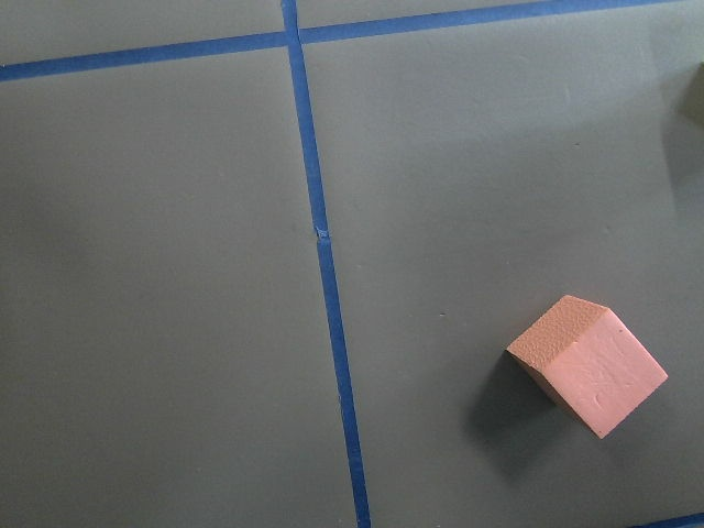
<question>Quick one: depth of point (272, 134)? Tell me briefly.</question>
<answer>Maybe 346 mm.</answer>
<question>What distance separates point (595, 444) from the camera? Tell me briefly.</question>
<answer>Around 383 mm.</answer>
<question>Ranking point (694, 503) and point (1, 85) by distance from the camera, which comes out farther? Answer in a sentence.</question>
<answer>Point (694, 503) is more distant.</answer>
